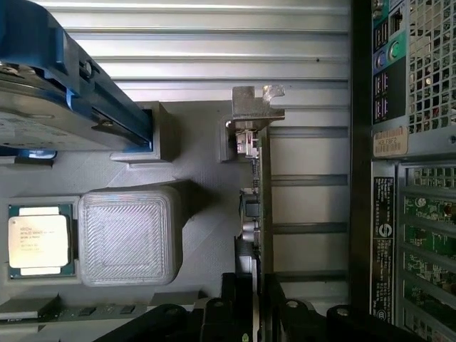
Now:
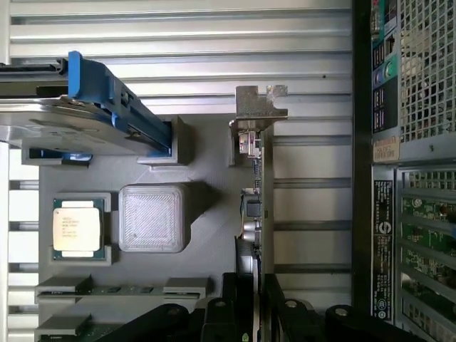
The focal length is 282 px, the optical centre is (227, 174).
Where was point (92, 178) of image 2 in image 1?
[57, 179]
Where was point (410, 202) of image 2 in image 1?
[413, 202]
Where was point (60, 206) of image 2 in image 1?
[17, 214]
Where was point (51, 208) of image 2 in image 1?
[5, 217]
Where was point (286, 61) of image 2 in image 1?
[276, 43]
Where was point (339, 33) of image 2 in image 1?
[335, 12]
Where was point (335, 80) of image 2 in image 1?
[329, 65]
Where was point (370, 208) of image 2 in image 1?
[370, 207]
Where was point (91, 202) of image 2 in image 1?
[56, 208]
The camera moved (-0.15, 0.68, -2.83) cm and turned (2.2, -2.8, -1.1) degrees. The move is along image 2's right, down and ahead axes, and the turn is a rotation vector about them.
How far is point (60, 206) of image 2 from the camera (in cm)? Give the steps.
Same point in image 1: (17, 214)
Lens distortion: small
Corrected for the turn = (17, 214) rotated by (-2.2, 2.8, 1.1) degrees = (36, 220)
Shift in x = 36 - 60 = -24 px
Pixels from centre = 36 - 227 = -191 px
Depth = (focal length × move right - pixels from centre × move ahead) / shift = (282 × (-0.15) - (-191) × (-2.83)) / (-24) = (-42.3 - 540.53) / (-24) = -582.83 / (-24) = 24.3 cm
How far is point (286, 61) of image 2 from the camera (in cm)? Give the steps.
Same point in image 1: (276, 43)
Lens distortion: small
Corrected for the turn = (276, 43) rotated by (-2.2, 2.8, 1.1) degrees = (292, 56)
Shift in x = 292 - 286 = 6 px, too small to triangulate
Estimated depth ≈ 25.0 cm
